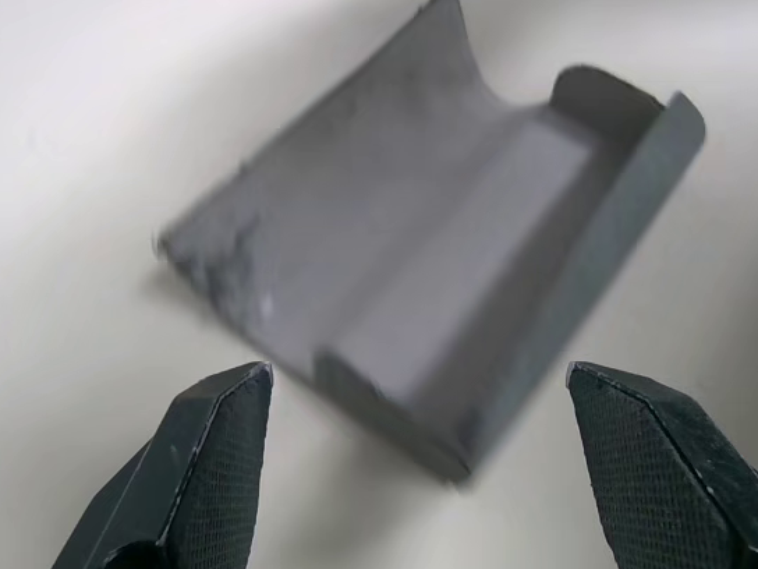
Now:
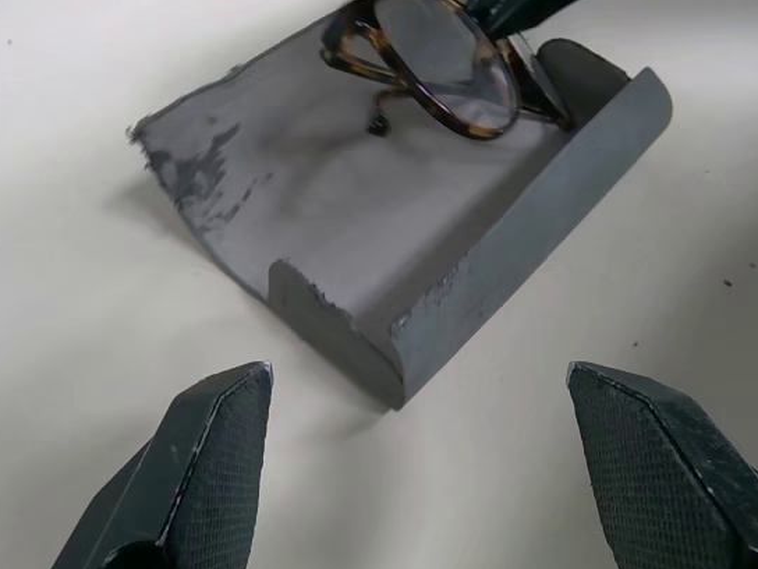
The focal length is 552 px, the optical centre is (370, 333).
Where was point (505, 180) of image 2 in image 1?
[538, 224]
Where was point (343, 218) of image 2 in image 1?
[378, 285]
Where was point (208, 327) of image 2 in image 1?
hidden
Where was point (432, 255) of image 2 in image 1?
[474, 315]
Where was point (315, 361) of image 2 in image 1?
[370, 445]
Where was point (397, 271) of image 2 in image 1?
[441, 336]
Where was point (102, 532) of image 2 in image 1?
on the gripper
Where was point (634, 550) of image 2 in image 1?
on the gripper
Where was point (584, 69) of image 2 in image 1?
[607, 98]
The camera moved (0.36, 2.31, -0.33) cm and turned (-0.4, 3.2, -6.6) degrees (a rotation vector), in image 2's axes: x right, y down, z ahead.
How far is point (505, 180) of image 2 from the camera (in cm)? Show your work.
Same point in image 1: (538, 224)
Lens distortion: small
Without the rotation = (538, 224) rotated by (0.4, -3.2, 6.6) degrees = (516, 240)
Disparity in y = 240 - 180 = 60 px
Pixels from centre = 240 - 333 = -93 px
Depth = (focal length * move down - pixels from centre * move ahead) / disparity = (552 * 2.31 - (-93) * (-0.33)) / 60 = (1275.12 - 30.69) / 60 = 1244.43 / 60 = 20.7 cm
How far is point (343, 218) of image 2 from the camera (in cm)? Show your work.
Same point in image 1: (378, 285)
Lens distortion: small
Without the rotation = (378, 285) rotated by (0.4, -3.2, 6.6) degrees = (353, 281)
Disparity in y = 281 - 218 = 63 px
Pixels from centre = 281 - 333 = -52 px
Depth = (focal length * move down - pixels from centre * move ahead) / disparity = (552 * 2.31 - (-52) * (-0.33)) / 63 = (1275.12 - 17.16) / 63 = 1257.96 / 63 = 20.0 cm
